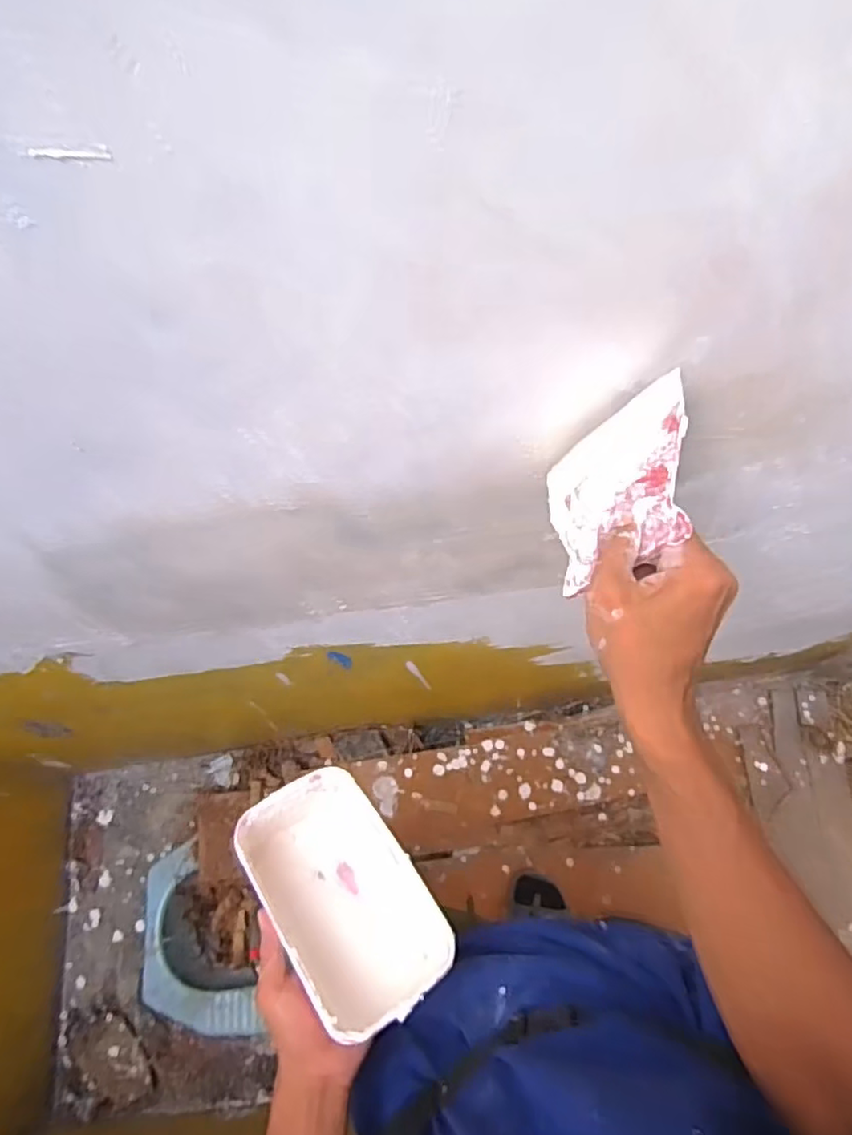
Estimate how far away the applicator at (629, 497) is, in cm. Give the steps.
Edges: (677, 368), (565, 597)
Actual size ≈ 16.0 cm
Apparent size = √((677 - 565)² + (597 - 368)²) = 255 px
Focal length ≈ 640 px
Distance from the camera = focal length · actual size / apparent size = 640 · 16.0 / 255 = 40.2 cm
